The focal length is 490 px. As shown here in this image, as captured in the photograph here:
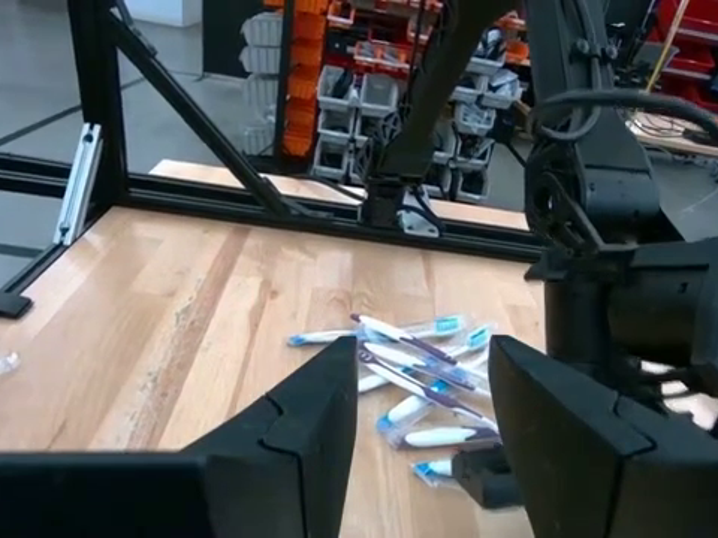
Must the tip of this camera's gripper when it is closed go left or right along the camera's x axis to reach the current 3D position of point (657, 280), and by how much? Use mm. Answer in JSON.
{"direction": "right", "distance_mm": 139}

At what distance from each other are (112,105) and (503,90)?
6.049 ft

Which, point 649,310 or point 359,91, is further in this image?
point 359,91

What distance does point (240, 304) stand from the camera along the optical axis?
0.51 meters

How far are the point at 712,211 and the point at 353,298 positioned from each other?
387.5 cm

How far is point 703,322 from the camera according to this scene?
0.21 metres

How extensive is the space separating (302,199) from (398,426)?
0.41 m

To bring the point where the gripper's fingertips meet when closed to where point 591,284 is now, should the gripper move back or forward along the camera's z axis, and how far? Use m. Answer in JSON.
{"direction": "forward", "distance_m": 0.172}

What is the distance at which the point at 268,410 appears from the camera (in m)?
0.07

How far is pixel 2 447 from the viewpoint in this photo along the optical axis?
0.34m

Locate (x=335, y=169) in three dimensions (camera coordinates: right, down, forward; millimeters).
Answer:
(-115, -504, 2462)

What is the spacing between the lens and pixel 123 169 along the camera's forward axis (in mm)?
632

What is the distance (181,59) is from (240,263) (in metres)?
4.46

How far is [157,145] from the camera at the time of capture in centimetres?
281.7

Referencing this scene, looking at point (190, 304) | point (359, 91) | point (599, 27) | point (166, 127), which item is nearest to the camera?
point (599, 27)

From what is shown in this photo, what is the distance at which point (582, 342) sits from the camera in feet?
0.92

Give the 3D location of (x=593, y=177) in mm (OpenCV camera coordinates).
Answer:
(140, -55, 282)

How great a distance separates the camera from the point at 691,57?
166.90 inches

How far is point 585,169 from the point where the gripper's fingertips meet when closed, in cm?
22.7

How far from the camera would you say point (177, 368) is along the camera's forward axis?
0.42 meters

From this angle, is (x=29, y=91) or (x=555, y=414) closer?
(x=555, y=414)

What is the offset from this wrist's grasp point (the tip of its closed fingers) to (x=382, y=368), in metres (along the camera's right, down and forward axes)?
(0.007, 0.074, 0.342)

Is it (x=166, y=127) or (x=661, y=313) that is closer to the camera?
(x=661, y=313)

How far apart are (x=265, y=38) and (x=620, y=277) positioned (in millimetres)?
2583

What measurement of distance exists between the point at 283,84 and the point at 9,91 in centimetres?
215.4

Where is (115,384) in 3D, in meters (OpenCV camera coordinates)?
(-0.199, 0.095, 0.400)

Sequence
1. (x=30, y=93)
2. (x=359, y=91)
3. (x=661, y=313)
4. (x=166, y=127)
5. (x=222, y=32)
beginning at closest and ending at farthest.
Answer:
(x=661, y=313) → (x=359, y=91) → (x=166, y=127) → (x=30, y=93) → (x=222, y=32)
